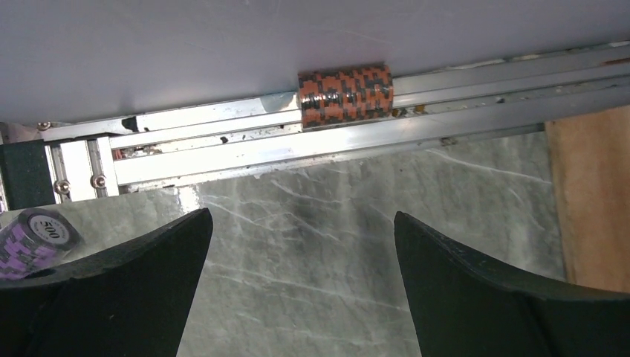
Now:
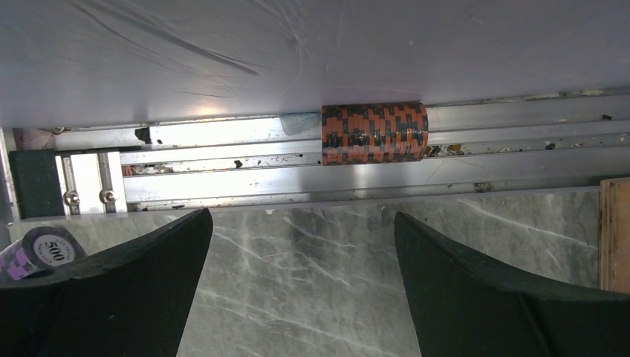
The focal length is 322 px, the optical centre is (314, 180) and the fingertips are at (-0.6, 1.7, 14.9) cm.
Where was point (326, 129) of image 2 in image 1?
[303, 91]
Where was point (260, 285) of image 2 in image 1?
[254, 249]
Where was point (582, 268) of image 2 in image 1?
[541, 202]
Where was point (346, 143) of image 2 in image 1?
[322, 103]
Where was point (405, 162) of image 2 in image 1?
[376, 120]
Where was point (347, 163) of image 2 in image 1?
[325, 122]
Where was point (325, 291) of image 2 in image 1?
[315, 248]
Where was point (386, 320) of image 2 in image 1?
[376, 270]
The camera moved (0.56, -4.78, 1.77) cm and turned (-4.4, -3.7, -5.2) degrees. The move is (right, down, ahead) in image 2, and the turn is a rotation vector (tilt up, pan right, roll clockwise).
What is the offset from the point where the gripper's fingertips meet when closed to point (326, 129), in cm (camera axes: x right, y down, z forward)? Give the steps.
Same point in image 1: (303, 91)
Lens distortion: small
Without the rotation = (303, 91) rotated by (4.4, 3.7, 5.2) degrees = (333, 64)
Disparity in y = 64 - 129 = -65 px
Pixels from centre = 64 - 180 = -116 px
Depth = (focal length * move down - pixels from centre * move ahead) / disparity = (322 * (-4.78) - (-116) * 1.77) / (-65) = (-1539.16 - (-205.32)) / (-65) = -1333.84 / (-65) = 20.5 cm
Right of the camera = (x - centre x) * depth / focal length = (326 - 314) * 20.5 / 322 = 0.8 cm
Down from the camera = (y - centre y) * depth / focal length = (129 - 180) * 20.5 / 322 = -3.2 cm
From the fingertips = (right, down, depth) - fingertips = (0.8, -3.2, 20.5) - (-0.6, 1.7, 14.9) = (1.4, -4.9, 5.6) cm
Between the fingers? no
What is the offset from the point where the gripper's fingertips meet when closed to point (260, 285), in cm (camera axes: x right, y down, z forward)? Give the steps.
Same point in image 1: (254, 249)
Lens distortion: small
Without the rotation = (254, 249) rotated by (4.4, 3.7, 5.2) degrees = (271, 218)
Disparity in y = 218 - 285 = -67 px
Pixels from centre = 218 - 180 = 38 px
Depth = (focal length * move down - pixels from centre * move ahead) / disparity = (322 * (-4.78) - 38 * 1.77) / (-67) = (-1539.16 - 67.26) / (-67) = -1606.42 / (-67) = 24.0 cm
Right of the camera = (x - centre x) * depth / focal length = (260 - 314) * 24.0 / 322 = -4.0 cm
Down from the camera = (y - centre y) * depth / focal length = (285 - 180) * 24.0 / 322 = 7.8 cm
From the fingertips = (right, down, depth) - fingertips = (-4.0, 7.8, 24.0) - (-0.6, 1.7, 14.9) = (-3.4, 6.1, 9.1) cm
Between the fingers? no
